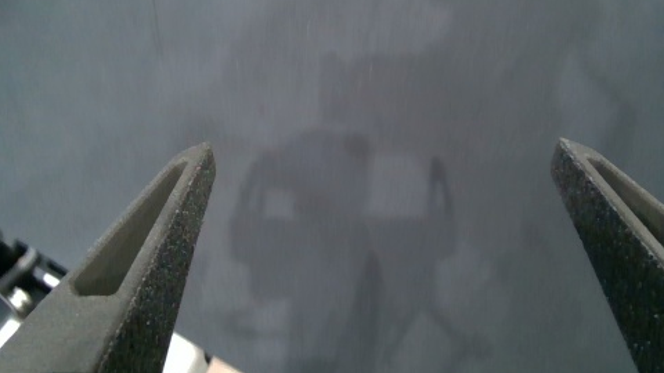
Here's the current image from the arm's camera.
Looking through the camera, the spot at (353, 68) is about 0.246 metres away.
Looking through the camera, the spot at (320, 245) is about 0.259 metres away.
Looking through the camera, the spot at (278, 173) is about 0.254 metres away.
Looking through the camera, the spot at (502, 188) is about 0.255 metres away.
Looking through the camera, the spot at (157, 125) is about 0.251 metres away.
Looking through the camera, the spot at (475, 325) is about 0.265 metres away.
